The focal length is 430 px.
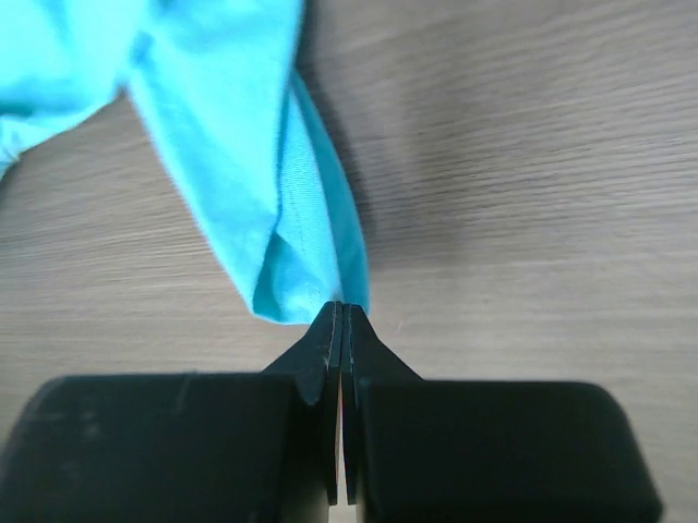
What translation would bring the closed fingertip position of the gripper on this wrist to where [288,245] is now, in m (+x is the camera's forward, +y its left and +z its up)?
(0.014, 0.021, 0.024)

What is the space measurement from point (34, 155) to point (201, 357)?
0.450 feet

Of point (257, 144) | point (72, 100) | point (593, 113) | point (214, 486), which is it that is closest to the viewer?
point (214, 486)

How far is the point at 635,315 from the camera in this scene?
14.7 cm

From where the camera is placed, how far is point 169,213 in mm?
202

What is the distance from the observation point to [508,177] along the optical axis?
0.142 m

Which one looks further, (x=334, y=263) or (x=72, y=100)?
(x=72, y=100)

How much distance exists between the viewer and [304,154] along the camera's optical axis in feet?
0.475

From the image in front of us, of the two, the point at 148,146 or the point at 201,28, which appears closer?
the point at 201,28

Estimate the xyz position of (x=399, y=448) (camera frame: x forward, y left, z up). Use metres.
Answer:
(0.032, -0.004, -0.014)

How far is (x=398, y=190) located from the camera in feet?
0.517

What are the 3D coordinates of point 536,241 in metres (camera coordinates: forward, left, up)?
(0.148, -0.065, 0.007)

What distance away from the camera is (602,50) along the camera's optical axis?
0.390 ft

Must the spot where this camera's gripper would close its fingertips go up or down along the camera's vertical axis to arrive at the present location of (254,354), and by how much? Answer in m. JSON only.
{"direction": "down", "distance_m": 0.031}

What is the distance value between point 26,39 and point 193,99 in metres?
0.090

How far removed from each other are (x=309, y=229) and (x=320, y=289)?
0.023m

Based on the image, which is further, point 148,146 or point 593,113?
point 148,146

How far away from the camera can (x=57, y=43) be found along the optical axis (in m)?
0.175

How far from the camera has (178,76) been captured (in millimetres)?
155

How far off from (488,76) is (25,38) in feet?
0.624

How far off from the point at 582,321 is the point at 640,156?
61 mm

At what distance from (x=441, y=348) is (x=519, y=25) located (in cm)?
12.1

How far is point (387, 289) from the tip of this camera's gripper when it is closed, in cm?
3.4

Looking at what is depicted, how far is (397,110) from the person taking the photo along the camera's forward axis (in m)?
0.145

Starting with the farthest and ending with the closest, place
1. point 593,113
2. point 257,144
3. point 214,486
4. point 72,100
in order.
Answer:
point 72,100 → point 257,144 → point 593,113 → point 214,486

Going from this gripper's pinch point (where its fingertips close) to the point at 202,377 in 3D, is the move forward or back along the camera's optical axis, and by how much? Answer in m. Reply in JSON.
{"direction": "back", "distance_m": 0.114}

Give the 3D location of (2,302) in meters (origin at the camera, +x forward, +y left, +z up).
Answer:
(0.294, 0.242, -0.029)
